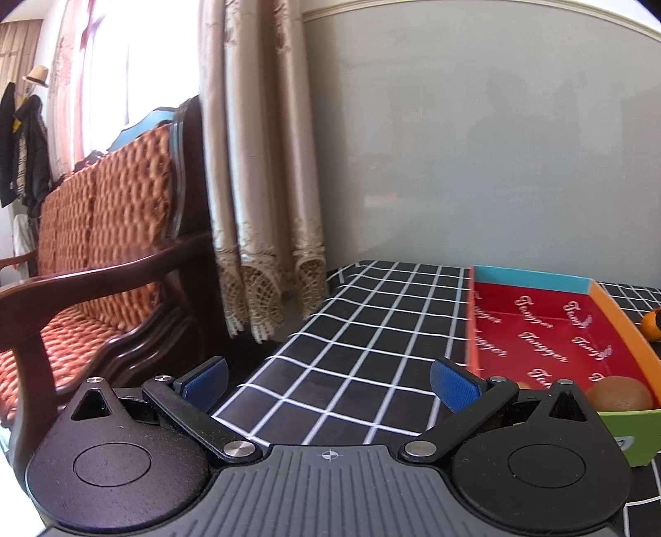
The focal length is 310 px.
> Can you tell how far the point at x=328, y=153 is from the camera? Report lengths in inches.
~23 in
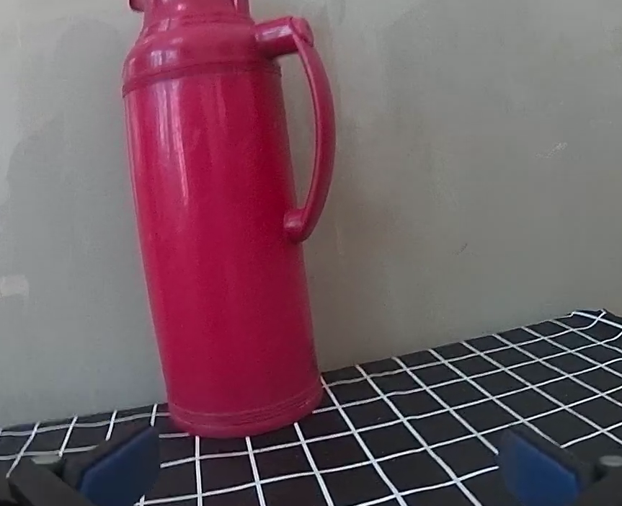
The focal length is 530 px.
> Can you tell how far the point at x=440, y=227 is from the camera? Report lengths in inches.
~21 in
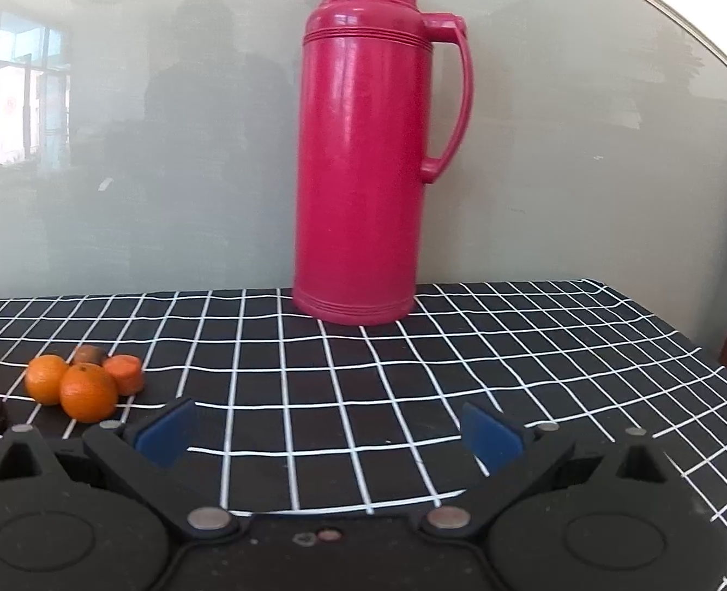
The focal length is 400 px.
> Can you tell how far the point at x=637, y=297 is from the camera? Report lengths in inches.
~26 in
